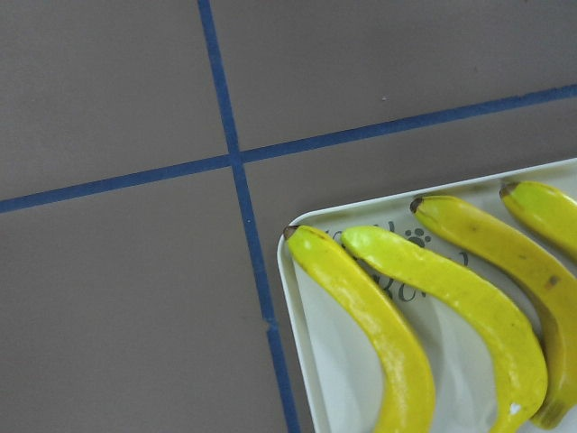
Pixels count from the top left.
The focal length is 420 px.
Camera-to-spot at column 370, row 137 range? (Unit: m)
0.338m.

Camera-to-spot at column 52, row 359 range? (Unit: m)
0.335m.

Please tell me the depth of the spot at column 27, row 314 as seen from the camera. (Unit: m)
0.337m.

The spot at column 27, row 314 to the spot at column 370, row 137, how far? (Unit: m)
0.311m.

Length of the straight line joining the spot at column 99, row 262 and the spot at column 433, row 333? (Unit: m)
0.272m.

